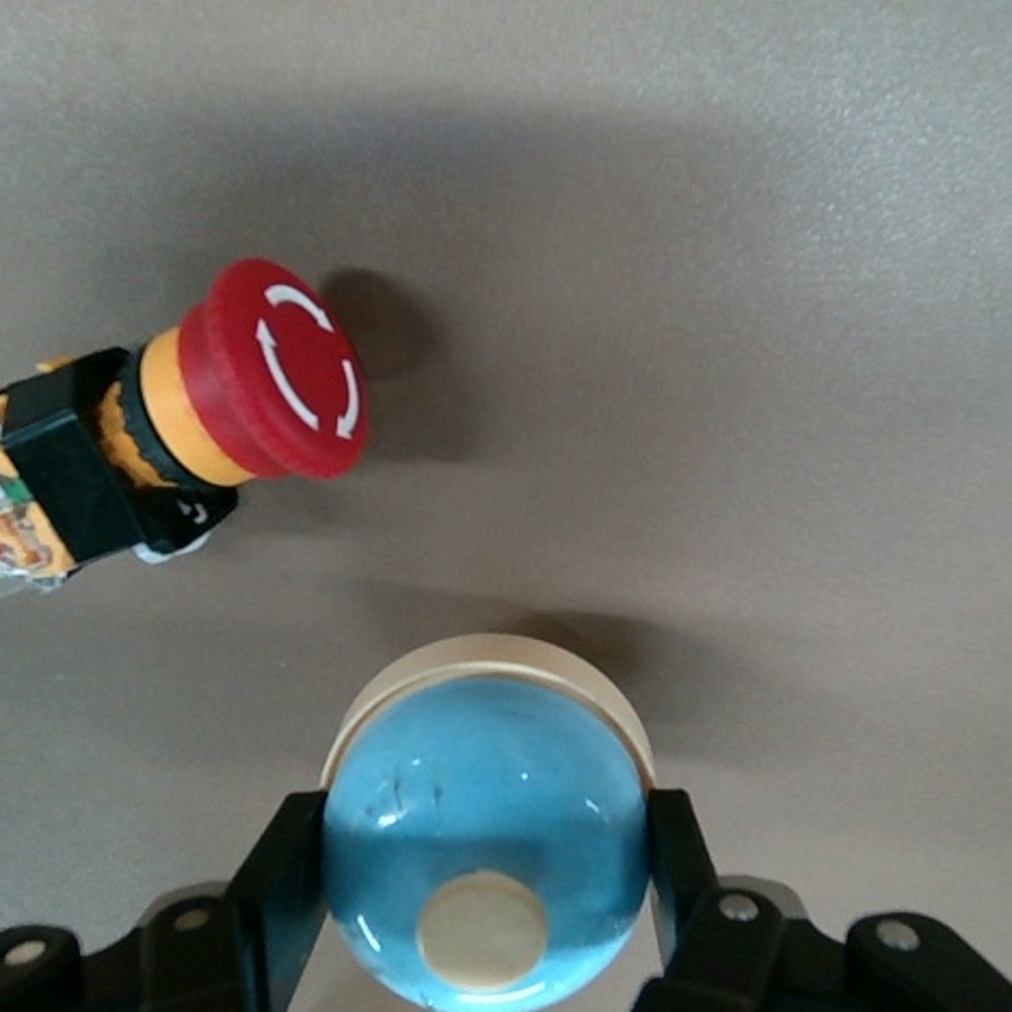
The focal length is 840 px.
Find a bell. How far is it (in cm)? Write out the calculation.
Position in the image: (489, 814)
Edges: (323, 827), (647, 827)
Span in pixels = 647 - 323 = 324 px
Real span ≈ 5.5 cm
Distance from the camera = focal length * real span / span in pixels = 840 * 5.5 / 324 = 14.3 cm
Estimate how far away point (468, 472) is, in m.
0.165
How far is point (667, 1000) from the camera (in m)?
0.088
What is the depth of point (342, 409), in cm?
14.5
